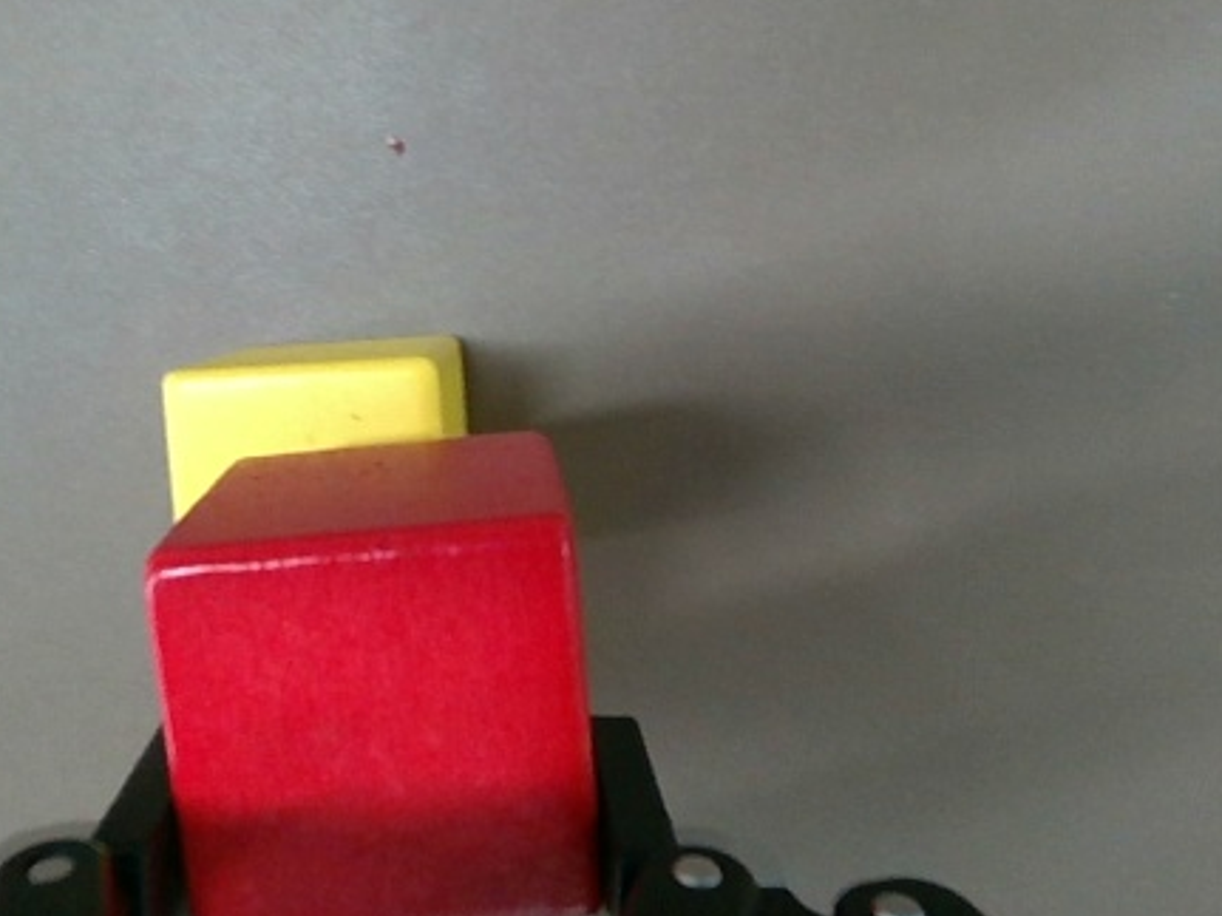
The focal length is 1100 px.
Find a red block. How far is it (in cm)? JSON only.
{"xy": [364, 605], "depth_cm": 12.5}
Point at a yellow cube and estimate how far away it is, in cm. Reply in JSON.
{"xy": [301, 398], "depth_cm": 19.2}
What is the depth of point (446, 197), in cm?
23.5
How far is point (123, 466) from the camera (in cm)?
24.7
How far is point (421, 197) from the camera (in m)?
0.23
